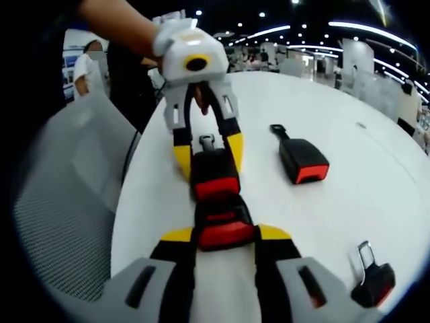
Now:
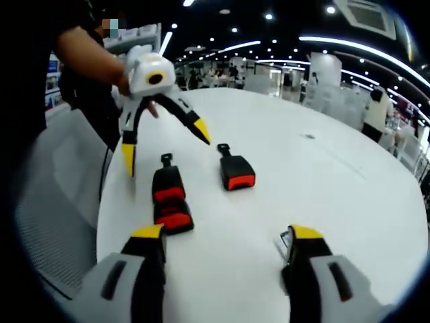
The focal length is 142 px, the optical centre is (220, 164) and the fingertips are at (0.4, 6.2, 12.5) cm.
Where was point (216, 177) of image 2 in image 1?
[276, 165]
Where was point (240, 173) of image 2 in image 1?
[313, 163]
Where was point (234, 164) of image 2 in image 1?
[301, 150]
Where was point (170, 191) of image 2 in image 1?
[220, 183]
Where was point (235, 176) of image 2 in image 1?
[307, 166]
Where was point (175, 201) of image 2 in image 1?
[227, 198]
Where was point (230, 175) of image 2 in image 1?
[300, 164]
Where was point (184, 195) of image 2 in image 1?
[239, 188]
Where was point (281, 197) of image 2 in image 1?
[353, 196]
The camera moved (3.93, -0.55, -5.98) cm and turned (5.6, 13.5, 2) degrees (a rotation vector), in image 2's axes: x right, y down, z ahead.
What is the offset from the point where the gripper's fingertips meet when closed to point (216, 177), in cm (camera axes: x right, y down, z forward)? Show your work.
In image 1: (276, 165)
Lens distortion: too large to triangulate
Depth: about 25.3 cm
Right of the camera = (x - centre x) * depth / focal length = (216 - 220) * 25.3 / 142 = -0.7 cm
Down from the camera = (y - centre y) * depth / focal length = (177 - 164) * 25.3 / 142 = 2.3 cm
Offset = (right, down, depth) - fingertips = (-0.7, 2.3, 25.3) - (0.4, 6.2, 12.5) = (-1.1, -3.9, 12.8) cm
Is that point where the fingertips would close? no
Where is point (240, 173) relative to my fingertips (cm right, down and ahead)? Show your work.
In image 1: (313, 163)
Lens distortion: too large to triangulate
Depth: about 21.5 cm
Right of the camera: about 3.2 cm
Down from the camera: about 1.4 cm
Offset = (right, down, depth) - fingertips = (3.2, 1.4, 21.5) - (0.4, 6.2, 12.5) = (2.8, -4.8, 9.0) cm
Is that point where the fingertips would close? no
